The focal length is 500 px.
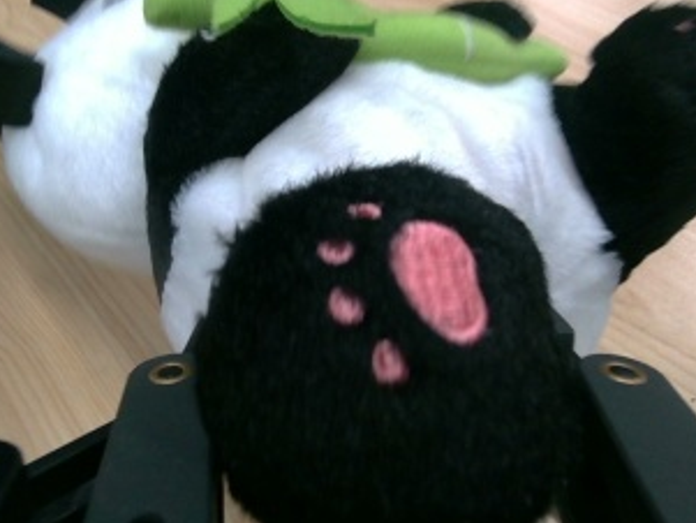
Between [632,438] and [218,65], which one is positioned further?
[218,65]

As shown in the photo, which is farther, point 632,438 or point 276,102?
point 276,102

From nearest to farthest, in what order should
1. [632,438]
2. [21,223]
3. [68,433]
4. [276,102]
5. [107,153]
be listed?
1. [632,438]
2. [276,102]
3. [107,153]
4. [68,433]
5. [21,223]

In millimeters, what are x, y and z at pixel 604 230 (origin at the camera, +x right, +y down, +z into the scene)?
(60, -7, 120)

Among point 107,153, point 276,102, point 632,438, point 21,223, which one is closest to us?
point 632,438

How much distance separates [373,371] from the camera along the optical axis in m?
0.060

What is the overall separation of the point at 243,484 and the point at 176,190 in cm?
7.4

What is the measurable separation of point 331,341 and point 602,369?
4.7 centimetres

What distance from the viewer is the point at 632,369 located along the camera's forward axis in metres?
0.081

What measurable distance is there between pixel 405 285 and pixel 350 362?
1.2 cm

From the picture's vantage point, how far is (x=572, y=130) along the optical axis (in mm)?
119

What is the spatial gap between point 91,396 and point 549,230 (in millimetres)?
173

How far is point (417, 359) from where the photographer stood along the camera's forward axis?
0.200 feet

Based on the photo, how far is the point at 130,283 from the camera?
0.715 ft

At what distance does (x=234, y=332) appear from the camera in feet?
0.223

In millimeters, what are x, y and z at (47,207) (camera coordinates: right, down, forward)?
(-90, -16, 145)

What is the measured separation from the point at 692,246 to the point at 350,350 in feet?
0.737

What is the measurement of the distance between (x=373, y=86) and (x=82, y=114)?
81mm

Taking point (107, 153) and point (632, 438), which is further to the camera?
point (107, 153)

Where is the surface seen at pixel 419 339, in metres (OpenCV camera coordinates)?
(0.009, 0.009, 0.062)

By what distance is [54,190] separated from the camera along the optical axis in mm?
141

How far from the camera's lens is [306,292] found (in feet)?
0.216

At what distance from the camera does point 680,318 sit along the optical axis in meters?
0.207
